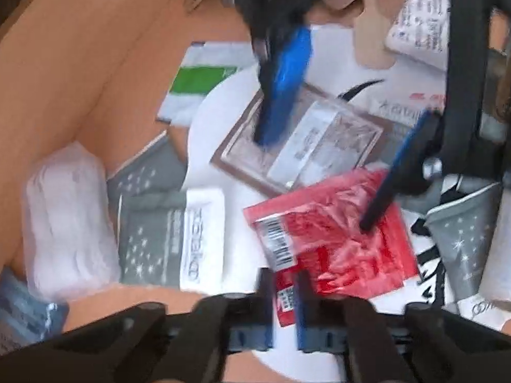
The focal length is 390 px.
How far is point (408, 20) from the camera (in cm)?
21.0
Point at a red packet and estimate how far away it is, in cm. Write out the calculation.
Position in the image: (308, 229)
Endpoints: (270, 264), (402, 221)
Size in pixels = sqrt((402 - 270)^2 + (264 - 221)^2) = 139 px
True size ≈ 6.1 cm
Depth = focal length * true size / size in pixels = 390 * 6.1 / 139 = 17.1 cm
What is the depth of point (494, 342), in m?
0.07
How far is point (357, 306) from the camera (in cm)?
9.6
